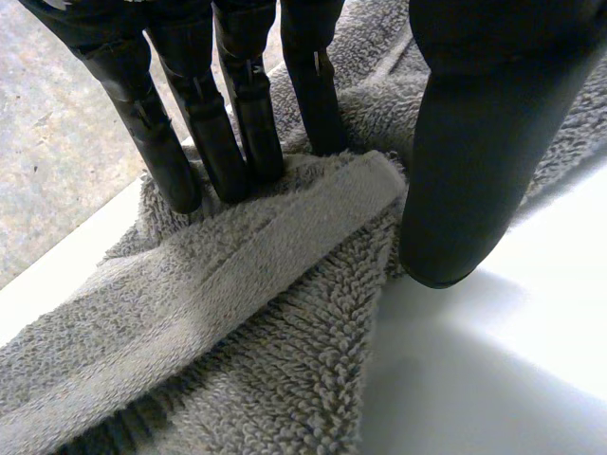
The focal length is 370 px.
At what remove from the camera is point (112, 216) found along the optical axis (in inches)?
21.25

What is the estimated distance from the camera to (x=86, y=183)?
0.57m

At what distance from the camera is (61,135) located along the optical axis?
0.54 m

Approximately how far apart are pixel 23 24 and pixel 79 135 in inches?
5.96

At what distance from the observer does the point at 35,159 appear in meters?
0.53

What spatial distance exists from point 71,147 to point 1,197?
4.53 inches

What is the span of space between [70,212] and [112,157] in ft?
0.34

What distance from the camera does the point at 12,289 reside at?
51.0 centimetres

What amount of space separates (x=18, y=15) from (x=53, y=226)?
11.31 inches

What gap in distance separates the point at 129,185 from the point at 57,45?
0.21 m

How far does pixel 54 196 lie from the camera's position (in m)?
0.55

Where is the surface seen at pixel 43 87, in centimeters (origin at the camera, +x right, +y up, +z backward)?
(-37.0, 20.3, -52.2)

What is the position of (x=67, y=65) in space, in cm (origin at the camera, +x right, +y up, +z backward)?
(-34.1, 23.8, -53.2)

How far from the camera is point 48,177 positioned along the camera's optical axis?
0.54 metres

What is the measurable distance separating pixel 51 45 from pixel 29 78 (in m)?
0.06

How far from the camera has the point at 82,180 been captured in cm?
56.8

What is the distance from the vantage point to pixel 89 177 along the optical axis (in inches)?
22.54

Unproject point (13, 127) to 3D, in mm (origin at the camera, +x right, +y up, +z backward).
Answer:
(-403, 143, -511)
